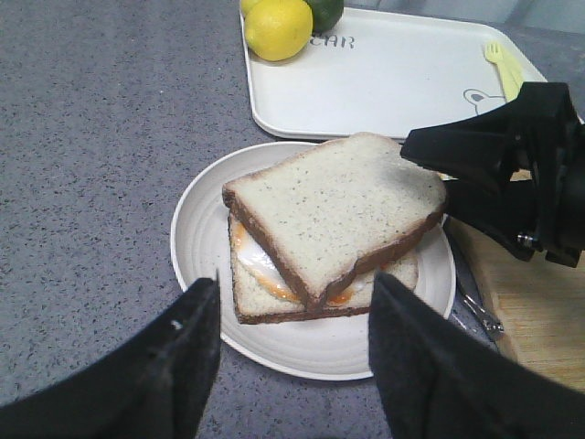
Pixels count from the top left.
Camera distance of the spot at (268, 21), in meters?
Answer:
Its depth is about 0.463 meters.
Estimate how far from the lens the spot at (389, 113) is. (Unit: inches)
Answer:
The spot at (389, 113) sits about 18.8 inches away.
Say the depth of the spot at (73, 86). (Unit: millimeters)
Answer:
It's about 417 millimeters away.
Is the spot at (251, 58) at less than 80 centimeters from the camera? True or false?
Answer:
True.
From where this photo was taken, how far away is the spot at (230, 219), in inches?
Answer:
The depth is 12.5 inches.
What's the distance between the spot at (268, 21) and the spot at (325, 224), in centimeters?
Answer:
About 26.6 centimeters, straight-line.
